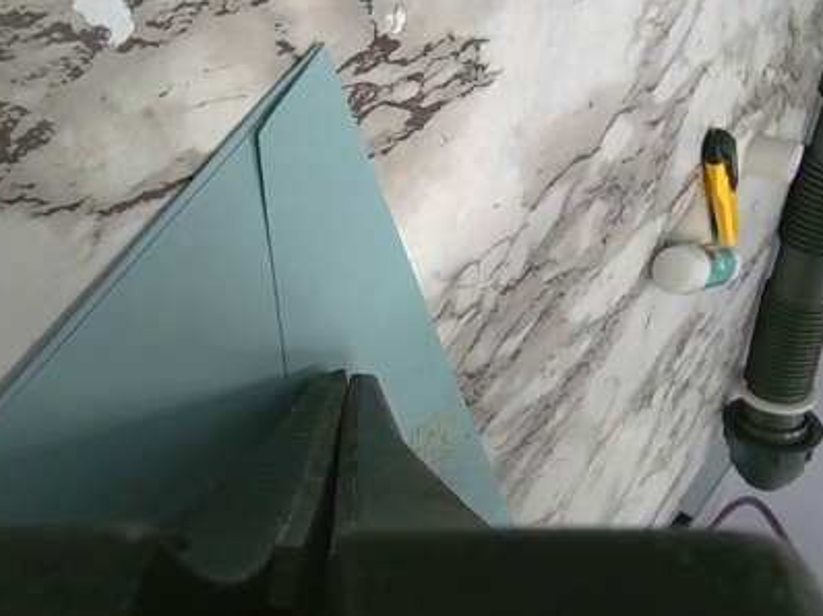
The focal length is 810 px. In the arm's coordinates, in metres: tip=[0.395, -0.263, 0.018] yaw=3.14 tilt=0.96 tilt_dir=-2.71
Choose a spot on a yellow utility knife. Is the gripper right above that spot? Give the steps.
Yellow utility knife: pixel (720, 145)
Spot straight below the gripper: (324, 382)
Error right in the picture ≈ 0.220 m
Error up in the picture ≈ -0.015 m, after correcting for the viewing angle (in raw pixels, the point is above the landing spot)
Picture right, in the arm's axes = (cos(yaw), sin(yaw)) = (cos(3.14), sin(3.14)) = (-1.000, 0.002)
Picture up, in the arm's axes = (-sin(yaw), cos(yaw)) = (-0.002, -1.000)
Move = error right × picture right + error up × picture up = 0.220 × (-1.000, 0.002) + (-0.015) × (-0.002, -1.000) = (-0.220, 0.015) m
Goal = tip + move = (0.395, -0.263) + (-0.220, 0.015) = (0.175, -0.248) m
Distance to move = √((-0.220)² + 0.015²) = 0.221 m
Lined up (within 0.02 m)? 0.221 ≥ 0.02, so no
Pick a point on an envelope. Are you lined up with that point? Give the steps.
Envelope: pixel (271, 280)
Spot straight below the gripper: (324, 382)
Error right in the picture ≈ -0.013 m
Error up in the picture ≈ 0.028 m
Picture right, in the arm's axes = (cos(yaw), sin(yaw)) = (cos(3.14), sin(3.14)) = (-1.000, 0.002)
Picture up, in the arm's axes = (-sin(yaw), cos(yaw)) = (-0.002, -1.000)
Move = error right × picture right + error up × picture up = -0.013 × (-1.000, 0.002) + 0.028 × (-0.002, -1.000) = (0.013, -0.028) m
Goal = tip + move = (0.395, -0.263) + (0.013, -0.028) = (0.408, -0.291) m
Distance to move = √(0.013² + (-0.028)²) = 0.031 m
Lined up (within 0.02 m)? 0.031 ≥ 0.02, so no
